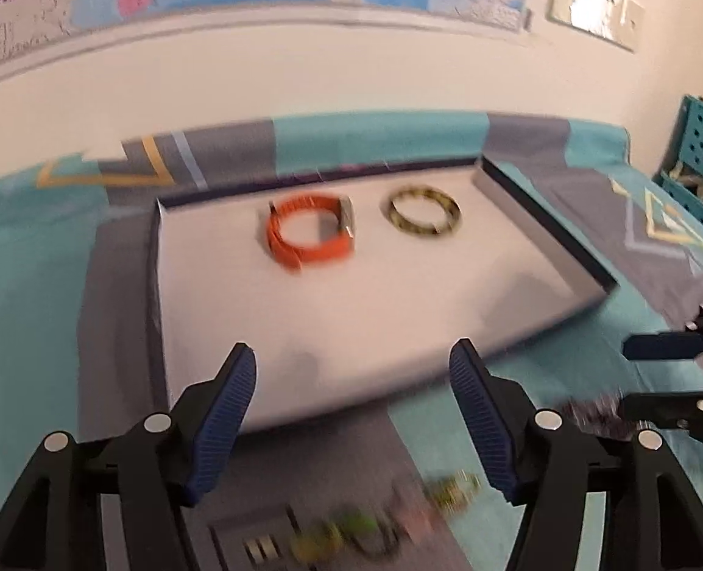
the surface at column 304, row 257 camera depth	24 cm
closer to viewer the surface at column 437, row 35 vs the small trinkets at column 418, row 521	the small trinkets at column 418, row 521
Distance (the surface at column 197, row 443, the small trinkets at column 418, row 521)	12 cm
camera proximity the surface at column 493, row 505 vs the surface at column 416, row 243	the surface at column 493, row 505
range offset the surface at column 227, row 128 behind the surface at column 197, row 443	23 cm
